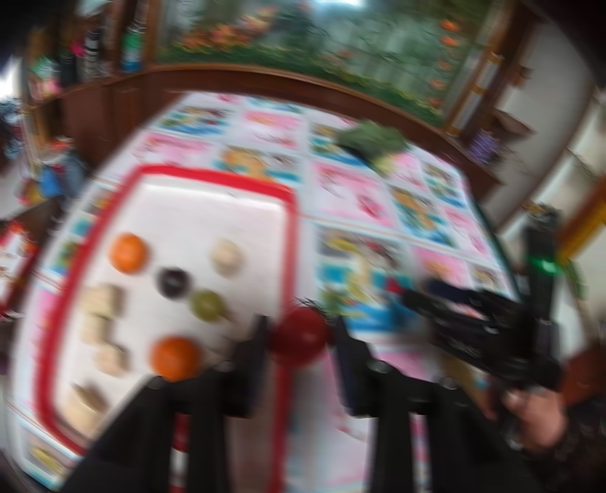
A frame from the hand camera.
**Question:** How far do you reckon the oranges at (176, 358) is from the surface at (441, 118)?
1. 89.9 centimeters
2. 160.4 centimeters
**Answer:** 2

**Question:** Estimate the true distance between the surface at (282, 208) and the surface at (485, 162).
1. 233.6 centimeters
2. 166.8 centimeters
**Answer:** 2

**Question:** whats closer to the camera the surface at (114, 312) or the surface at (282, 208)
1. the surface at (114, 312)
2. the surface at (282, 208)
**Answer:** 1

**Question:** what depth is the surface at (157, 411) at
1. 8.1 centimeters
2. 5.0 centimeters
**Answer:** 2

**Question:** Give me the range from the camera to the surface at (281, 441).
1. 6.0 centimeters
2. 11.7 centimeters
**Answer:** 2

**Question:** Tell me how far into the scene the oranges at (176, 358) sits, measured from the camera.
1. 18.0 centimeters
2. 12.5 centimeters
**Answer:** 2

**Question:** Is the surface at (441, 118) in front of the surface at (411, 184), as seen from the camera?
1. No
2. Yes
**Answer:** 1

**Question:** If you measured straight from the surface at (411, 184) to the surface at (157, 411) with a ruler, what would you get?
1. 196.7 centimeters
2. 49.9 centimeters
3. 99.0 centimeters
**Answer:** 2

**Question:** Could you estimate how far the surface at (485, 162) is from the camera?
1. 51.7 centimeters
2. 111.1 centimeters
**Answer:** 2

